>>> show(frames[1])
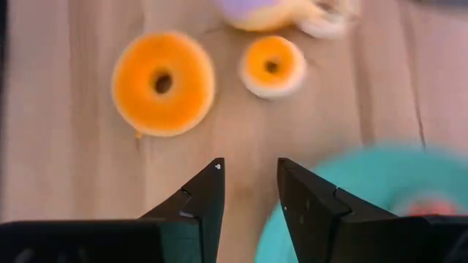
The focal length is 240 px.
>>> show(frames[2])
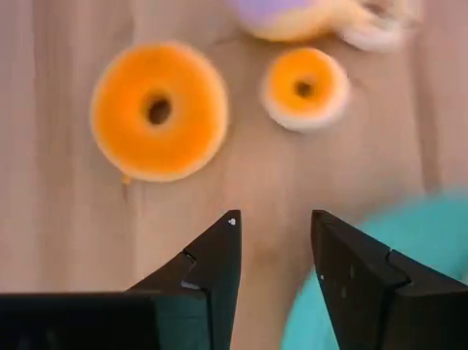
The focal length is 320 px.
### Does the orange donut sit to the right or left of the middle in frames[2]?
Left.

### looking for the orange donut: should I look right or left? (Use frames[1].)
Left.

